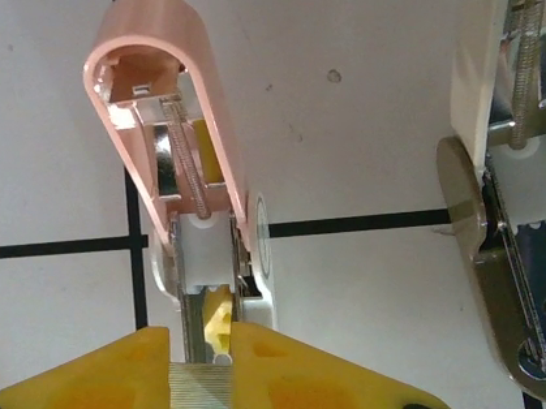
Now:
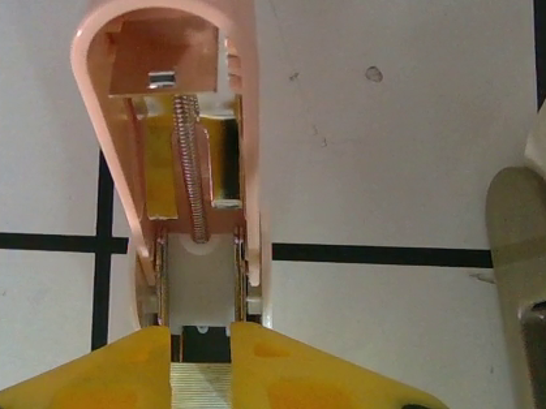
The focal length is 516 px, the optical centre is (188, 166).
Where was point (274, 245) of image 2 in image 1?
[270, 225]
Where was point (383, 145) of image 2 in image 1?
[349, 133]
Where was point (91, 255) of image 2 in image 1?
[127, 251]
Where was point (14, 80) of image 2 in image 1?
[52, 121]
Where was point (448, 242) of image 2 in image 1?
[412, 206]
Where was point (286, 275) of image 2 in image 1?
[282, 248]
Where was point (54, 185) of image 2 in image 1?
[92, 200]
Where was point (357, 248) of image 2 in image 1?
[337, 220]
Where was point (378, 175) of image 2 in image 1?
[347, 158]
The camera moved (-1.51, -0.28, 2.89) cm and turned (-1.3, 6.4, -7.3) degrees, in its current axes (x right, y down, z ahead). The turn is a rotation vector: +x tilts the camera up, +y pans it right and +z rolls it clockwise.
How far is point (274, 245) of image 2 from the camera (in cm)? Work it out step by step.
Same point in image 1: (270, 225)
Lens distortion: small
With the camera's turn undone = (270, 225) rotated by (1.3, -6.4, 7.3) degrees = (204, 219)
Disparity in x = 204 - 274 = -70 px
Pixels from centre = 204 - 188 = 16 px
Depth = (focal length · move right - pixels from centre · move ahead) / disparity = (516 · (-1.51) - 16 · 2.89) / (-70) = (-779.16 - 46.24) / (-70) = -825.4 / (-70) = 11.8 cm
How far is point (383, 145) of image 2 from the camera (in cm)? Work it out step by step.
Same point in image 1: (349, 133)
Lens distortion: small
With the camera's turn undone = (349, 133) rotated by (1.3, -6.4, 7.3) degrees = (291, 139)
Disparity in x = 291 - 383 = -92 px
Pixels from centre = 291 - 188 = 103 px
Depth = (focal length · move right - pixels from centre · move ahead) / disparity = (516 · (-1.51) - 103 · 2.89) / (-92) = (-779.16 - 297.67) / (-92) = -1076.83 / (-92) = 11.7 cm
